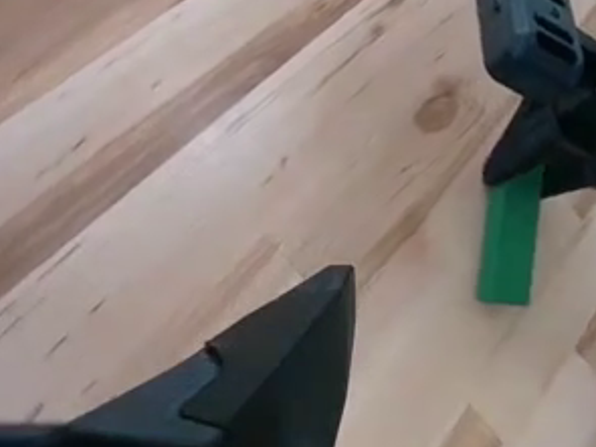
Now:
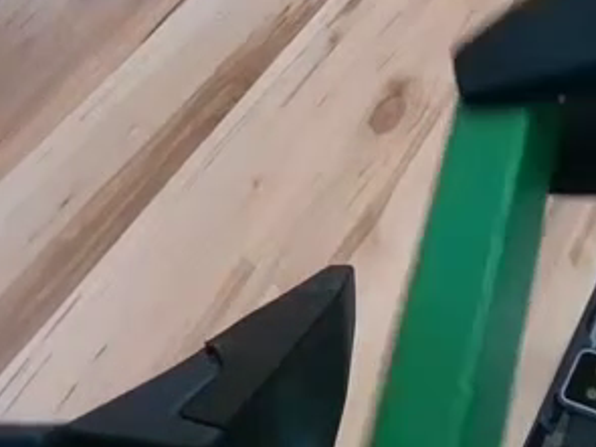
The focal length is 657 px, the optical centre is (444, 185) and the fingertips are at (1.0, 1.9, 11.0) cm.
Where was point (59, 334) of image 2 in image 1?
[54, 279]
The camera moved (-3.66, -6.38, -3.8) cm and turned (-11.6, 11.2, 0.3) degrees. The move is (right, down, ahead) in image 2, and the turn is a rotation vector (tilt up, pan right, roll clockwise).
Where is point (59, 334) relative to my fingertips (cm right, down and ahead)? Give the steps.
In image 1: (54, 279)
Lens distortion: small
Without the rotation = (54, 279) rotated by (11.6, -11.2, -0.3) degrees = (-140, 152)
Shift in x = -140 - 59 = -199 px
Pixels from centre = -140 - 444 = -584 px
Depth = (focal length · move right - pixels from centre · move ahead) / shift = (657 · (-3.66) - (-584) · (-3.8)) / (-199) = (-2404.62 - 2219.2) / (-199) = -4623.82 / (-199) = 23.2 cm
Right of the camera ≈ -13.8 cm
Down from the camera ≈ 5.3 cm
From the fingertips = (right, down, depth) - fingertips = (-13.8, 5.3, 23.2) - (1.0, 1.9, 11.0) = (-14.8, 3.4, 12.2) cm
Between the fingers? no
